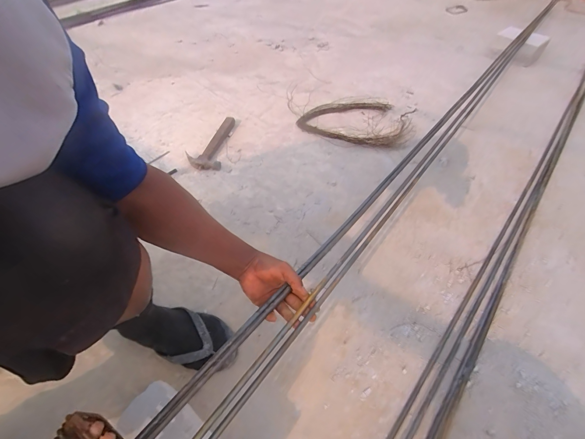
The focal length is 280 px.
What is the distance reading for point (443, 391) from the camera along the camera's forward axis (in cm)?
53.9

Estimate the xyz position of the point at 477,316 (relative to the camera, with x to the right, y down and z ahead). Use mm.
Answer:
(419, 220, 627)

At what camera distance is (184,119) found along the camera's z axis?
3.908 ft

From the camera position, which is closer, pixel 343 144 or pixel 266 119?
pixel 343 144

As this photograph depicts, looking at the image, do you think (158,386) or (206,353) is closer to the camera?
(158,386)

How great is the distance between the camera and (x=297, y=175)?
2.950 ft

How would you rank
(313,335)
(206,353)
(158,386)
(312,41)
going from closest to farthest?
(158,386) < (206,353) < (313,335) < (312,41)

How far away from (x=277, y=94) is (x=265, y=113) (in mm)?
166

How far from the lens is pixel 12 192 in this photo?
212 millimetres

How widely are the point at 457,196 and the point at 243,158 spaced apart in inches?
26.97

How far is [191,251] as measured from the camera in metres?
0.436

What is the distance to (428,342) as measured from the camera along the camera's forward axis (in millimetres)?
598

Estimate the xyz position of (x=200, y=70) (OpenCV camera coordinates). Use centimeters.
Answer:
(-54.3, -88.2, 164.0)

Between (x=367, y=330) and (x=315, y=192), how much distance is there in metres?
0.414

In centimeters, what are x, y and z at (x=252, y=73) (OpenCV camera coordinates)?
(-22.3, -81.0, 154.3)

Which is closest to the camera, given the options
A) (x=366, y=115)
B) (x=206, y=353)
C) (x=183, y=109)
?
(x=206, y=353)

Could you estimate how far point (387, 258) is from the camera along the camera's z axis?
2.416ft

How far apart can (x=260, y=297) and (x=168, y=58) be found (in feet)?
6.040

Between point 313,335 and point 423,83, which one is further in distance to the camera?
point 423,83

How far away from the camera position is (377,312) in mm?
641

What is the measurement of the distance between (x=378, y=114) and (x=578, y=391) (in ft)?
3.190

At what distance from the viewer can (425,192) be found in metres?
0.832

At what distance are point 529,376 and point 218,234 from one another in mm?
672
